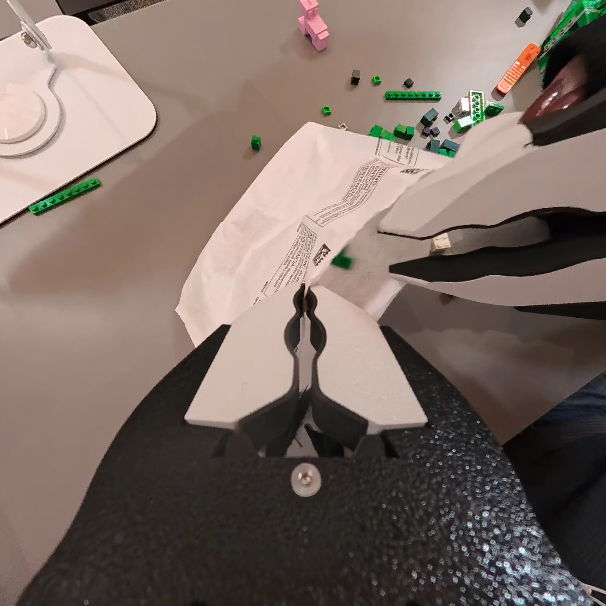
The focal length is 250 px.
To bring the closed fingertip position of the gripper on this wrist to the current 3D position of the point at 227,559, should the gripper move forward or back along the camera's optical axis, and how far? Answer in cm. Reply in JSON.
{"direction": "back", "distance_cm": 10.4}

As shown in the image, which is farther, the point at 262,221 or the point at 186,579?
the point at 262,221

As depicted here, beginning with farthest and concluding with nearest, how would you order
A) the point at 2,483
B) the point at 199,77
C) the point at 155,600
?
the point at 199,77
the point at 2,483
the point at 155,600

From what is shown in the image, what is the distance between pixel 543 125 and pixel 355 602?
0.382 feet

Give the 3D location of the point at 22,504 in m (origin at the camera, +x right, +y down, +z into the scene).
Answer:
(-0.224, 0.161, 0.203)

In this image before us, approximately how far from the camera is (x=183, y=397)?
0.227 feet

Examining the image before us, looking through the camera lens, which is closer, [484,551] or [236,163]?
[484,551]

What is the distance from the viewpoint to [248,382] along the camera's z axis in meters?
0.074

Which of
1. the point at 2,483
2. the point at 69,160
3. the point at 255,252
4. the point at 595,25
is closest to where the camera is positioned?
the point at 595,25

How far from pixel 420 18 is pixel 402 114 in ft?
0.445

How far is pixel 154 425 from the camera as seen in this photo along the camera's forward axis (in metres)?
0.062

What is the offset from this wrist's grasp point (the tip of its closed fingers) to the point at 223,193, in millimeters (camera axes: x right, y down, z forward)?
(-80, -101, 112)

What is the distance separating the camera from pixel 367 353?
0.083 m

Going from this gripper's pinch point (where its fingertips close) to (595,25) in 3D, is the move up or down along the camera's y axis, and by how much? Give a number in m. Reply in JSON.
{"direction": "up", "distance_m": 0.071}

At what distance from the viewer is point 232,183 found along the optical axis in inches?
10.18

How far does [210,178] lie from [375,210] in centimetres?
19.2

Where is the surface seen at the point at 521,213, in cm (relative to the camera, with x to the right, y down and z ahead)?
(7.4, -3.0, 8.6)

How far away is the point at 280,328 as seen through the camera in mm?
94

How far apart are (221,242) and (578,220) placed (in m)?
0.183

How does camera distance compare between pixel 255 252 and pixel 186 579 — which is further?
pixel 255 252

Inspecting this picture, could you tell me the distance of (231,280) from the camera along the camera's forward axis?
16.3 centimetres

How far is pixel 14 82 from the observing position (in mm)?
249

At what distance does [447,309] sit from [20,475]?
400mm

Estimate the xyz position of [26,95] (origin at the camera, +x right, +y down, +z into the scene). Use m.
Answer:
(-0.265, -0.199, 0.243)

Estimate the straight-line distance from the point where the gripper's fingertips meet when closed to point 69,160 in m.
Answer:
0.278

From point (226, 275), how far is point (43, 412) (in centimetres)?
20.7

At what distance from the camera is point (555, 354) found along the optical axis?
255 millimetres
